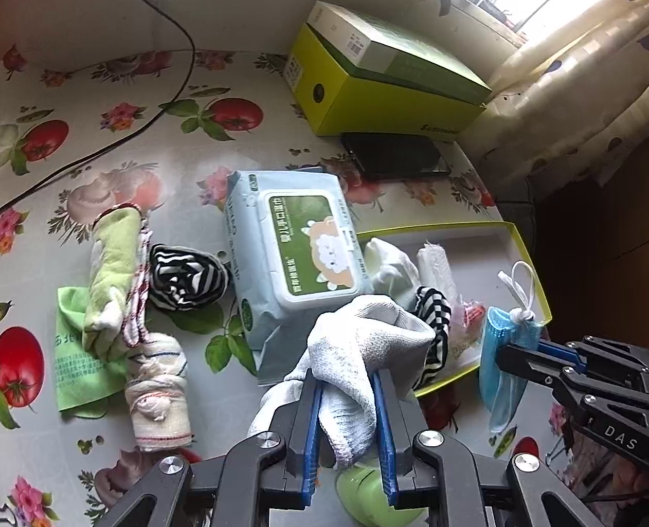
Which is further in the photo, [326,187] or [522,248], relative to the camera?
[522,248]

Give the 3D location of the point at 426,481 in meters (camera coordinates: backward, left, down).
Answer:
(-0.061, -0.024, 0.053)

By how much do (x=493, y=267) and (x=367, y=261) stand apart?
21.9 centimetres

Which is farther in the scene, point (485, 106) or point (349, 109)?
point (485, 106)

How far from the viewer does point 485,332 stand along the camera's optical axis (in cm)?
18.2

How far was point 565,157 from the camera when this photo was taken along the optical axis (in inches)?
27.16

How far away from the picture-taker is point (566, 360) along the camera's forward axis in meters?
0.152

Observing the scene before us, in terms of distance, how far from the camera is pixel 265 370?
0.209m

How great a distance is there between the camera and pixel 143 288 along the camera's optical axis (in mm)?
199

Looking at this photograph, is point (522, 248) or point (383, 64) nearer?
point (383, 64)

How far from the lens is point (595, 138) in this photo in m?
0.582

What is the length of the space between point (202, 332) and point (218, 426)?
0.075m

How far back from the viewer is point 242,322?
0.234 m

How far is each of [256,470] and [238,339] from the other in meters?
0.187

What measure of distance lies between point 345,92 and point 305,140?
78 mm

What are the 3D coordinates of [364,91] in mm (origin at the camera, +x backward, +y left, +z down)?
(-324, -42, -200)

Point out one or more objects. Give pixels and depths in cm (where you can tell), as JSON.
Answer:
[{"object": "bunched grey-white sock", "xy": [373, 344], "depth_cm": 11.2}, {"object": "green cloth", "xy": [79, 360], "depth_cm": 17.9}, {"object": "rolled towel", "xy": [157, 391], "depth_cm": 16.9}, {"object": "counter", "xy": [90, 107]}]

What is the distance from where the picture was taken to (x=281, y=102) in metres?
0.385
